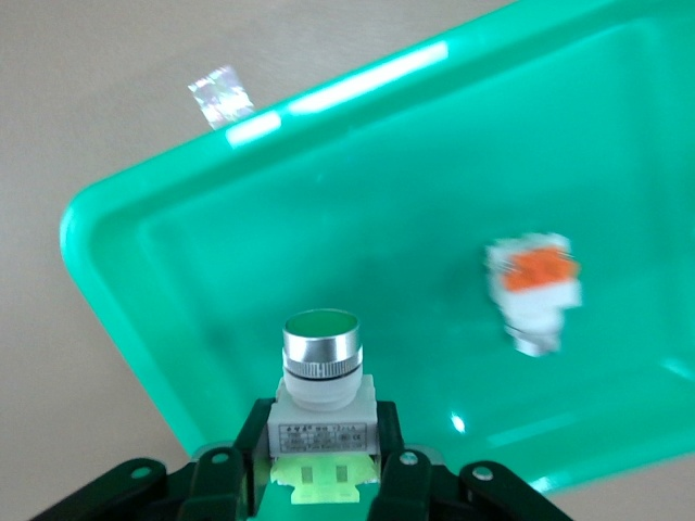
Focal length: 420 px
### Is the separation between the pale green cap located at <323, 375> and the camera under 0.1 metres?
No

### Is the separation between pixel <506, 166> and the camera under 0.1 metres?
No

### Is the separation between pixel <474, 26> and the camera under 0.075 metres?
No

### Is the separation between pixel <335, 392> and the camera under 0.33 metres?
Yes

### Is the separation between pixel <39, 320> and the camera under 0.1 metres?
No

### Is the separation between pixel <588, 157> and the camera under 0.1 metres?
No

